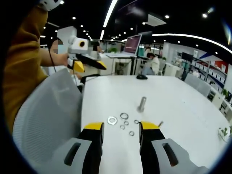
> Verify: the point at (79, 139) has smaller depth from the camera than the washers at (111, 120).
yes
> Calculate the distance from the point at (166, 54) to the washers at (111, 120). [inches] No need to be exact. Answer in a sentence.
The point at (166, 54) and the washers at (111, 120) are 188 inches apart.
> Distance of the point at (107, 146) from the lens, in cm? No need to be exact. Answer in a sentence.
In this image, the depth of the point at (107, 146) is roughly 17 centimetres.
